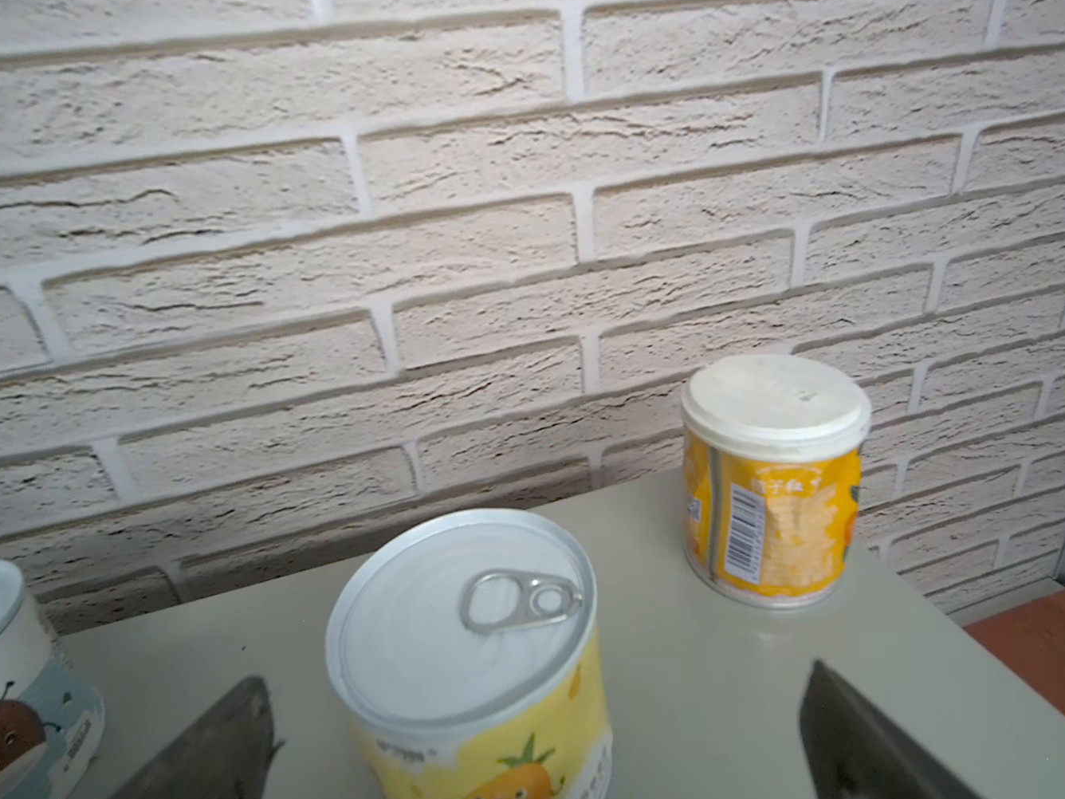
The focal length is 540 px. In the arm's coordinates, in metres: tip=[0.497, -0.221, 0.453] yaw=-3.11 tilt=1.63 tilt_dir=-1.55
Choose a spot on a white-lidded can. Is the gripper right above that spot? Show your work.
White-lidded can: pixel (460, 635)
Where the gripper would land: below the image
Error right in the image ≈ -0.023 m
Error up in the image ≈ 0.042 m
Image right, in the arm's axes = (cos(yaw), sin(yaw)) = (cos(-3.11), sin(-3.11)) = (-1.000, -0.032)
Image up, in the arm's axes = (-sin(yaw), cos(yaw)) = (0.032, -1.000)
Move = error right * image right + error up * image up = -0.023 * (-1.000, -0.032) + 0.042 * (0.032, -1.000) = (0.024, -0.041) m
New position = tip + move = (0.497, -0.221) + (0.024, -0.041) = (0.521, -0.262) m
Length of the move = sqrt(0.024^2 + (-0.041)^2) = 0.048 m
Lined up (within 0.02 m)? 0.048 >= 0.02, so no
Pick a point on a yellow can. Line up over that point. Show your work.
Yellow can: pixel (773, 412)
Where the gripper would land: below the image
Error right in the image ≈ 0.085 m
Error up in the image ≈ 0.106 m
Image right, in the arm's axes = (cos(yaw), sin(yaw)) = (cos(-3.11), sin(-3.11)) = (-1.000, -0.032)
Image up, in the arm's axes = (-sin(yaw), cos(yaw)) = (0.032, -1.000)
Move = error right * image right + error up * image up = 0.085 * (-1.000, -0.032) + 0.106 * (0.032, -1.000) = (-0.082, -0.109) m
New position = tip + move = (0.497, -0.221) + (-0.082, -0.109) = (0.415, -0.330) m
Length of the move = sqrt((-0.082)^2 + (-0.109)^2) = 0.136 m
Already lined up (within 0.02 m)? 0.136 >= 0.02, so no
